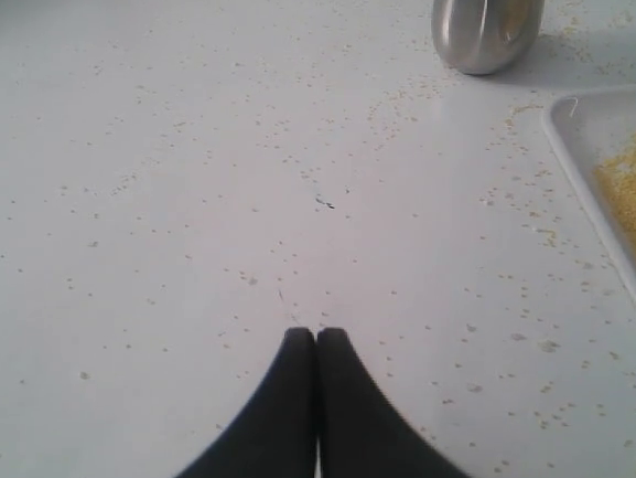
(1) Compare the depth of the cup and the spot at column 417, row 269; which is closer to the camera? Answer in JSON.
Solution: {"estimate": "spot at column 417, row 269"}
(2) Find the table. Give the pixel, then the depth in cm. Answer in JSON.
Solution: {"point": [176, 203], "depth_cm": 33.6}
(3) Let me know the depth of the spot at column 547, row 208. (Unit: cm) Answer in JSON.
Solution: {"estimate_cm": 30.8}
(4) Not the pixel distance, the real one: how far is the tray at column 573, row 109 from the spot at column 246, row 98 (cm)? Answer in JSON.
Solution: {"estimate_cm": 22.5}
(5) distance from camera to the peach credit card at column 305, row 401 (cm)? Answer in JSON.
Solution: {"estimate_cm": null}
